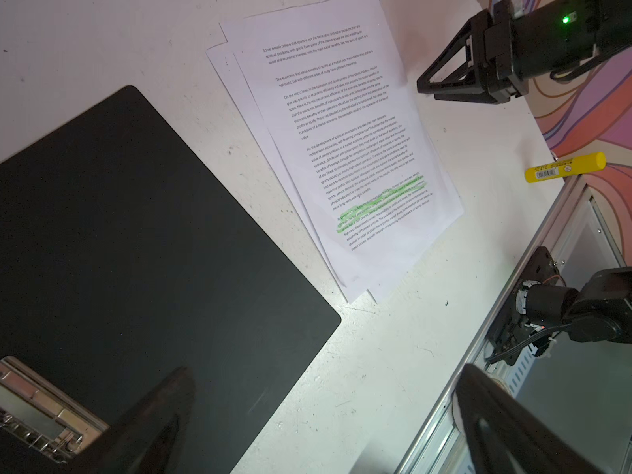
Estimate the real-world distance between the point at <502, 255> and the point at <262, 271>. [m]
~0.390 metres
Give me the range from the camera to the point at <385, 409>. [m]
~0.334 metres
ok so the point at <308, 192> and the point at <502, 255>, which one is further away from the camera in this shot
The point at <502, 255>
What's the camera depth reading for the point at <233, 385>, in m?
~0.264 metres
camera to the point at <262, 271> distance pls
[m]
~0.279 metres
What depth would a depth sensor at the camera report for the point at <117, 71>, in m?
~0.238 metres
Could you estimate how far the point at <25, 138> is from the camera, in m?
~0.214 metres
